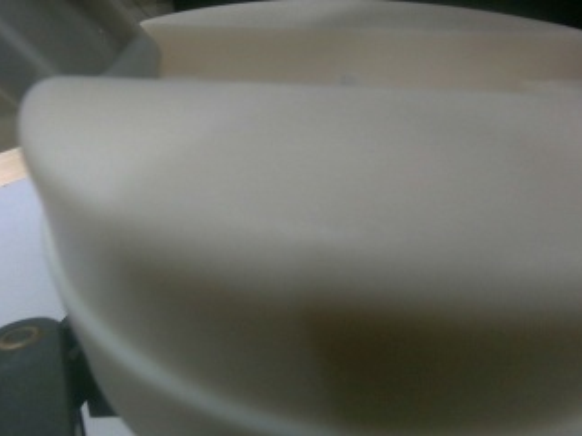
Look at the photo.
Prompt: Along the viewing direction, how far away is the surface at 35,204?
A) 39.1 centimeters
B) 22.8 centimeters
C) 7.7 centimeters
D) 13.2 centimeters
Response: B

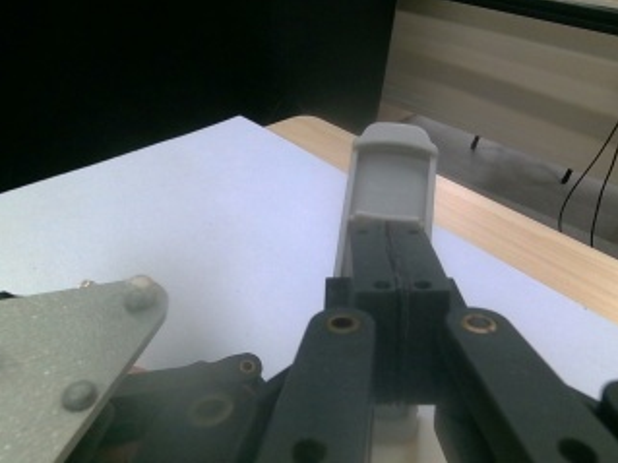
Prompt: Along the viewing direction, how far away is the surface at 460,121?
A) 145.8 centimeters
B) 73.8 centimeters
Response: A

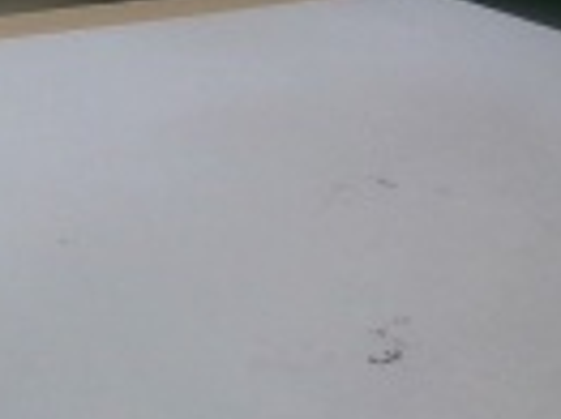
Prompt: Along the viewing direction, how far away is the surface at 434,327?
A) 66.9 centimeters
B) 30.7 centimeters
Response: B

